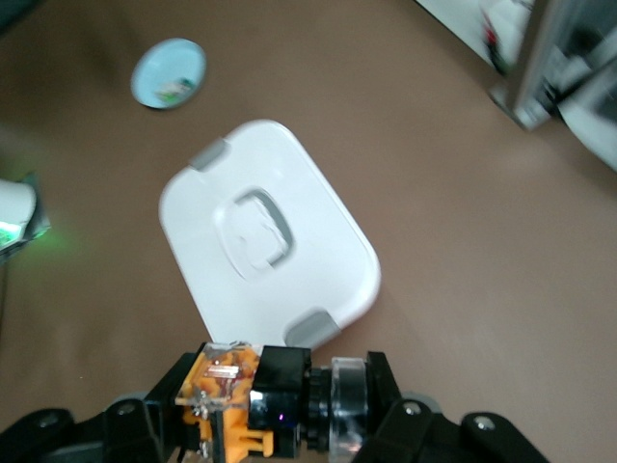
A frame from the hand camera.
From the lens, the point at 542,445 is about 0.47 m away.
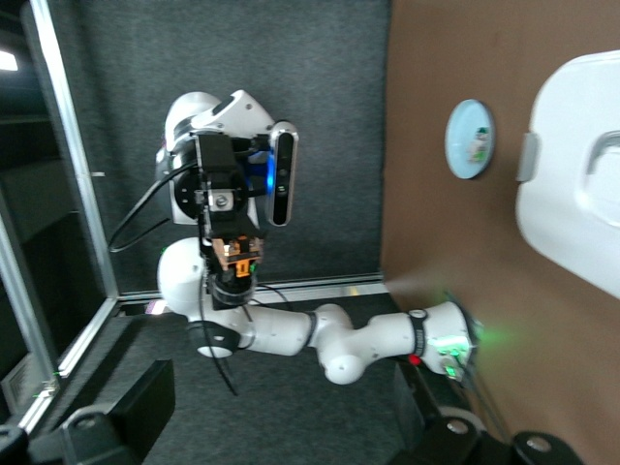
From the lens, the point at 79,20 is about 1.31 m away.
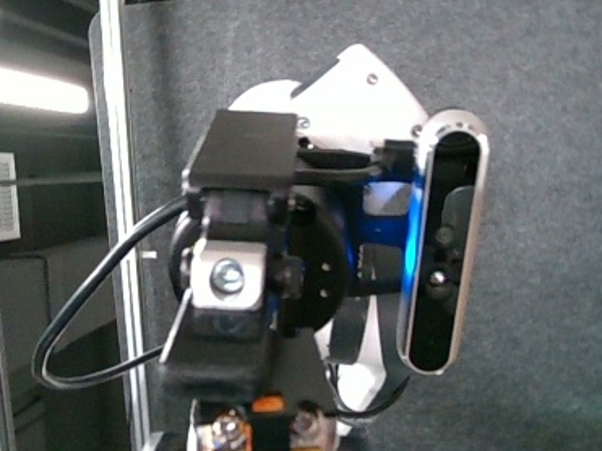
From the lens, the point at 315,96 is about 0.28 m away.
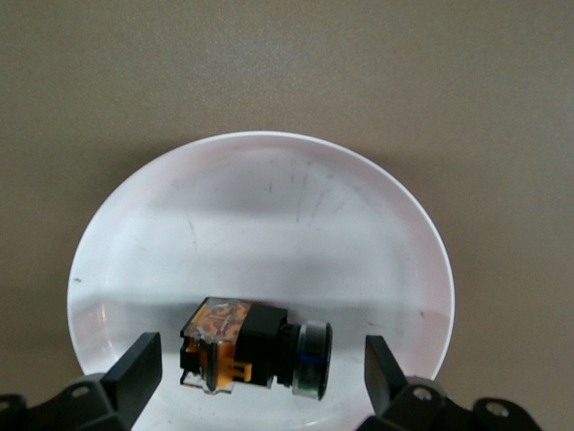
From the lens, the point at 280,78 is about 0.16 m away.
